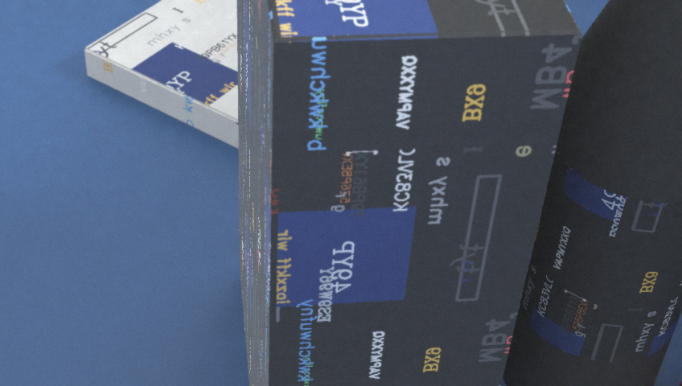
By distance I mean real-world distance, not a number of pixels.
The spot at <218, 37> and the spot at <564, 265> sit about 11 inches from each other.
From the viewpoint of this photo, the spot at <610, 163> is 13 inches away.
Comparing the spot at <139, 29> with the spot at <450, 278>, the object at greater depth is the spot at <139, 29>.
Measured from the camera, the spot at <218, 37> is 22 inches away.
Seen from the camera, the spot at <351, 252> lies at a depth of 10 inches.
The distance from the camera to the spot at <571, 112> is 13 inches.
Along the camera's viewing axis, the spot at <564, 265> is 14 inches out.
